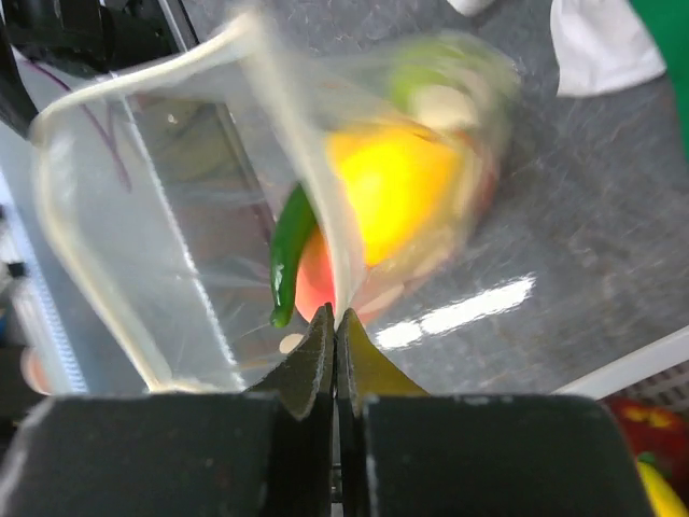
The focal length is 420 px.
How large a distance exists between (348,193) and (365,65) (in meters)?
0.177

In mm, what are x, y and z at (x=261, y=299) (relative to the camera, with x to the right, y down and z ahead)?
(-90, 45, 468)

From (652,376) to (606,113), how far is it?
0.607 ft

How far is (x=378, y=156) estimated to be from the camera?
223mm

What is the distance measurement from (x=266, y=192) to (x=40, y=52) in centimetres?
23.3

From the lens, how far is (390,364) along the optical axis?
0.307ft

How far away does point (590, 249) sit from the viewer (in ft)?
1.001

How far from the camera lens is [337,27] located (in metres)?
0.373

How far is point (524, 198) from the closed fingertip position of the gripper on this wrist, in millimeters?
233

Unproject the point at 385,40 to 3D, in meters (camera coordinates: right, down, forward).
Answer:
(0.037, -0.185, 0.354)

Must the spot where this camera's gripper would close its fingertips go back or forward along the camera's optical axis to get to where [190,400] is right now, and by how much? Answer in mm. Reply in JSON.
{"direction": "back", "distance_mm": 115}

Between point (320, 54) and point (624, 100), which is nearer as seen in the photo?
point (624, 100)

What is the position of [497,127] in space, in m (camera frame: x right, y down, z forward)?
(0.120, -0.101, 0.322)

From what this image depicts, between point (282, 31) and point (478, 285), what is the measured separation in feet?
0.981

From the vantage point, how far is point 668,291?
28.7 cm

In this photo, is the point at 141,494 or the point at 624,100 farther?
the point at 624,100

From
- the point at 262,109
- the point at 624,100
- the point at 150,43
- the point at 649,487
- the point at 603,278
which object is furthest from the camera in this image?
the point at 150,43

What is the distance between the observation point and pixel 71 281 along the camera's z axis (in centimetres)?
65.4

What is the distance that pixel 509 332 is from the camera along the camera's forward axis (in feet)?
1.125

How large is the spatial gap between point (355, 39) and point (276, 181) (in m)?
0.152

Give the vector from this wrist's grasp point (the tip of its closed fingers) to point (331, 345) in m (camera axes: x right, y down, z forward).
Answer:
(-0.001, 0.001, -0.041)

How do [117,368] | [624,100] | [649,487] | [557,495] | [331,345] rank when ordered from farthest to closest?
[117,368], [624,100], [649,487], [331,345], [557,495]

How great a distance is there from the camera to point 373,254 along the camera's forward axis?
9.16 inches

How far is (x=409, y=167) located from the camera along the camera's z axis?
21.5cm

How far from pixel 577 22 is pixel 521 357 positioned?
0.802 feet

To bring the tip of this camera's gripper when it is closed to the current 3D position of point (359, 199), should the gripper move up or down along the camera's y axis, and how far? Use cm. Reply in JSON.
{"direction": "up", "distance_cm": 5.3}

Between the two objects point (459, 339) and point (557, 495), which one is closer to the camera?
point (557, 495)
